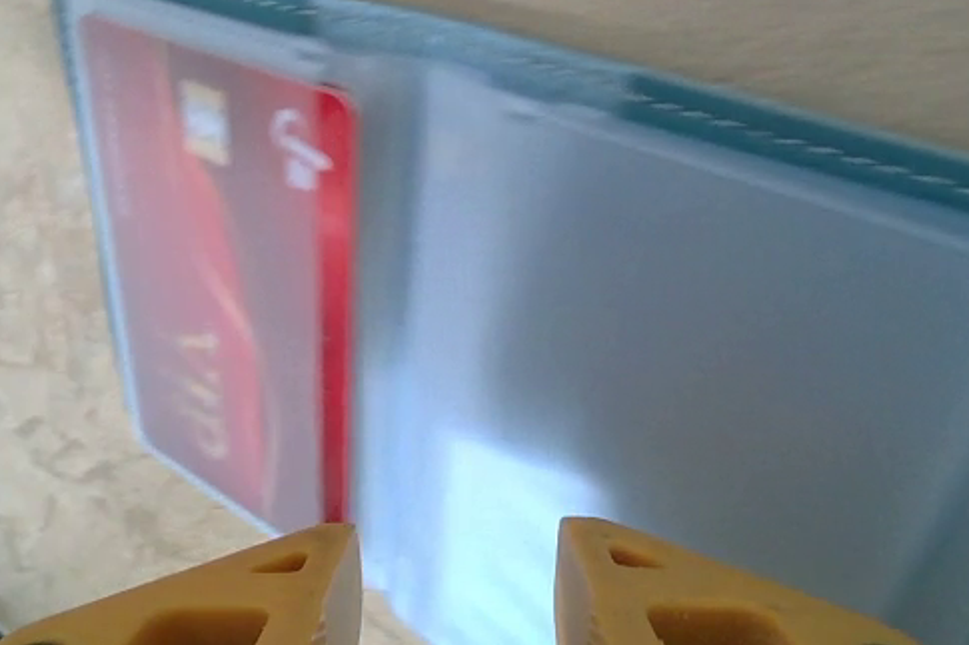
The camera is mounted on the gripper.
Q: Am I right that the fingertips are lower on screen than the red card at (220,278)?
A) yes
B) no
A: A
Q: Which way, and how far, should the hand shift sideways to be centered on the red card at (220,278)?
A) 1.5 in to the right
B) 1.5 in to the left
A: B
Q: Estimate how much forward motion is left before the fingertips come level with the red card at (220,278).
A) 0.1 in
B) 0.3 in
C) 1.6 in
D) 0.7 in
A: C
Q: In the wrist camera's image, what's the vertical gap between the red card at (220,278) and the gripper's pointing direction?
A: 0.7 in up
